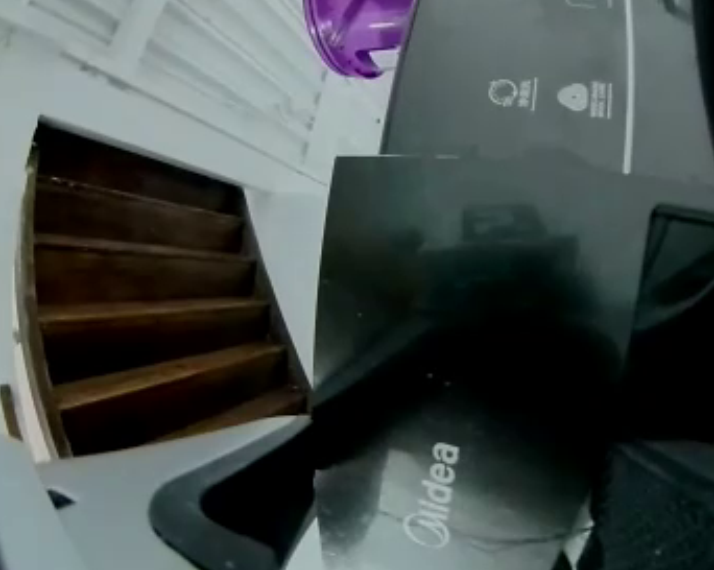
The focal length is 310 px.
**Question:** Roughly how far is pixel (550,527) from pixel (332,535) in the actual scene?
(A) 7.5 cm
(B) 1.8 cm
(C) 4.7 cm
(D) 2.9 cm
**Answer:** (A)

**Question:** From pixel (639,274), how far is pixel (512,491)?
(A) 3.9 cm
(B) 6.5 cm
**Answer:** (B)

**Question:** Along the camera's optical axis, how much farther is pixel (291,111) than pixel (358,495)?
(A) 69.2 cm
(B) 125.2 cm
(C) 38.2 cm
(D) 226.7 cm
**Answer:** (D)

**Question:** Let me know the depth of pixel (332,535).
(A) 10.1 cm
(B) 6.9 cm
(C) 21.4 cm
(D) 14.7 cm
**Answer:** (A)

